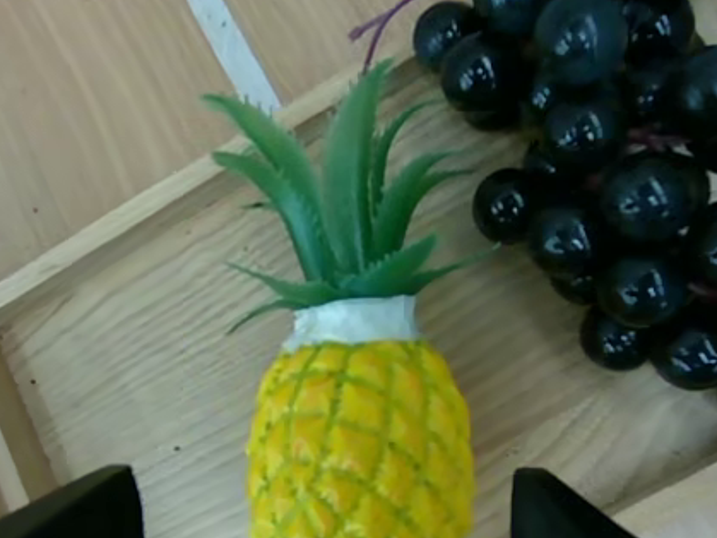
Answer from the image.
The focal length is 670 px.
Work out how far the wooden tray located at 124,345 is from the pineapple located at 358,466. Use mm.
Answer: around 116 mm
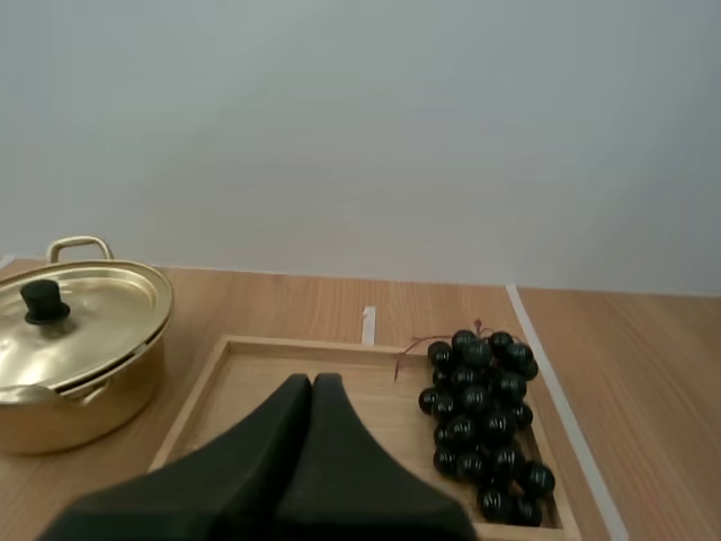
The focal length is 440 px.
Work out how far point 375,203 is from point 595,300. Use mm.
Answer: around 278 mm
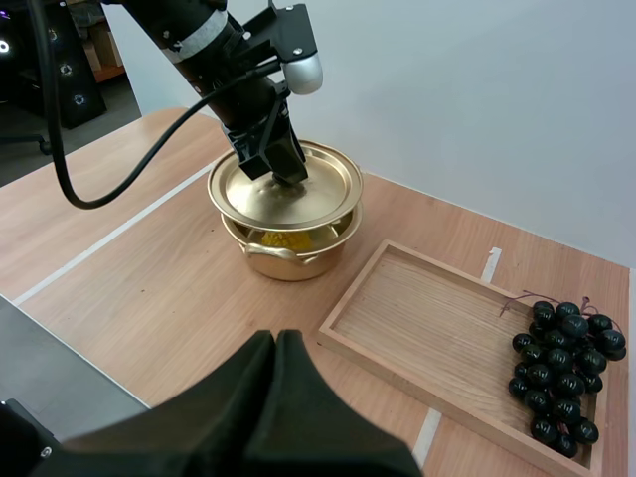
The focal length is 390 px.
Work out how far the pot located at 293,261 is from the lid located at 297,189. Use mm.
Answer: around 83 mm
